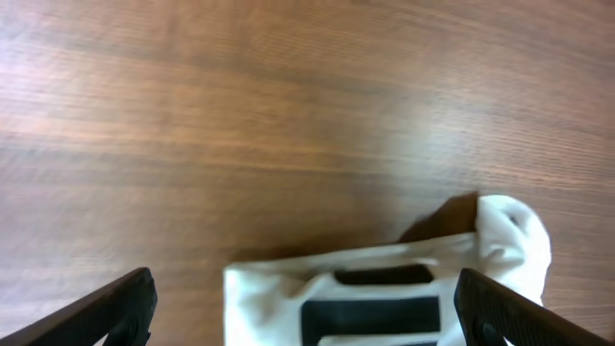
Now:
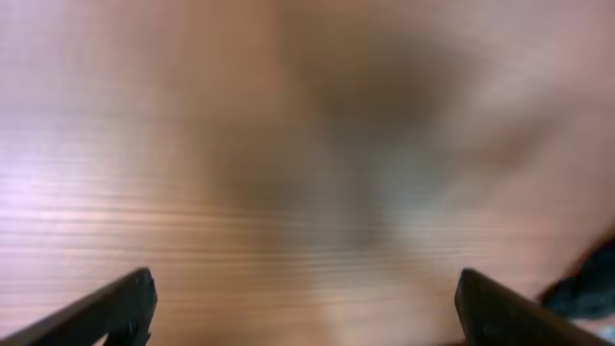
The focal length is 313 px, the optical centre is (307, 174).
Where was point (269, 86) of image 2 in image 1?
[156, 230]
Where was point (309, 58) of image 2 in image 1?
[194, 199]
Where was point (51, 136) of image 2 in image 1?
out of view
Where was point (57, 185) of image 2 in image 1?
out of view
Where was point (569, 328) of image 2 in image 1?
on the gripper
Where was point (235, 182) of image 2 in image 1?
hidden
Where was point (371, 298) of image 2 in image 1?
out of view
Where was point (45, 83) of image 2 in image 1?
out of view
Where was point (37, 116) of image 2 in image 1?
out of view
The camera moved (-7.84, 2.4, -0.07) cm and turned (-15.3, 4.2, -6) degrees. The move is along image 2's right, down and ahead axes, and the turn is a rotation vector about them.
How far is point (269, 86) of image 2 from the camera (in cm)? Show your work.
In image 1: (156, 230)
Lens distortion: small
Corrected for the turn = (156, 230) rotated by (15.3, -4.2, 6) degrees = (127, 129)
Parallax in x = 127 - 269 = -142 px
Pixels from centre = 127 - 307 = -180 px
Depth = (focal length * move right - pixels from centre * move ahead) / parallax = (313 * (-7.84) - (-180) * (-0.07)) / (-142) = (-2453.92 - 12.6) / (-142) = -2466.52 / (-142) = 17.4 cm
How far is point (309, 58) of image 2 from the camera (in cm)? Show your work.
In image 1: (194, 199)
Lens distortion: small
Corrected for the turn = (194, 199) rotated by (15.3, -4.2, 6) degrees = (167, 100)
Parallax in x = 167 - 309 = -142 px
Pixels from centre = 167 - 307 = -140 px
Depth = (focal length * move right - pixels from centre * move ahead) / parallax = (313 * (-7.84) - (-140) * (-0.07)) / (-142) = (-2453.92 - 9.8) / (-142) = -2463.72 / (-142) = 17.4 cm
